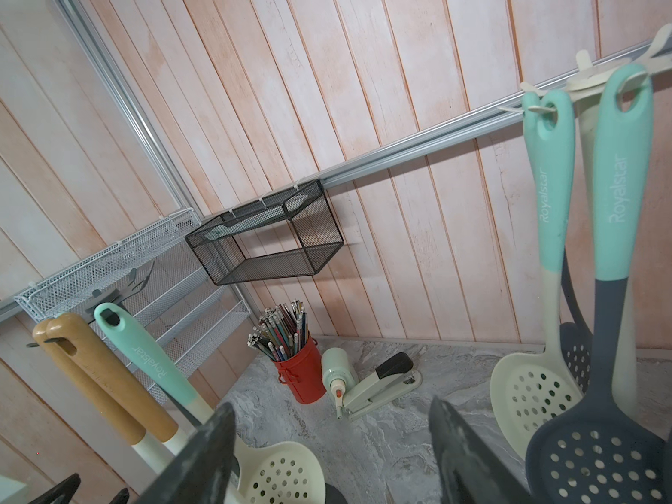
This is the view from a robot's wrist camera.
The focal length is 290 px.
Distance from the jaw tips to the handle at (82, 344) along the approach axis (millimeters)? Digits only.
104
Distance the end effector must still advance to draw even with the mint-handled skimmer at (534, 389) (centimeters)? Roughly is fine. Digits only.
15
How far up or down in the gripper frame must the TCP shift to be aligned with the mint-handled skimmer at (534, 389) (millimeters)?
down 162
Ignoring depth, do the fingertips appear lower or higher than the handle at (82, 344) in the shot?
lower
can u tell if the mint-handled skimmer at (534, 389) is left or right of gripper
right
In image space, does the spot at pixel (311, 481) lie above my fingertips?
no
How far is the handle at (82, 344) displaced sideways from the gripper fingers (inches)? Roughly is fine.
left 8
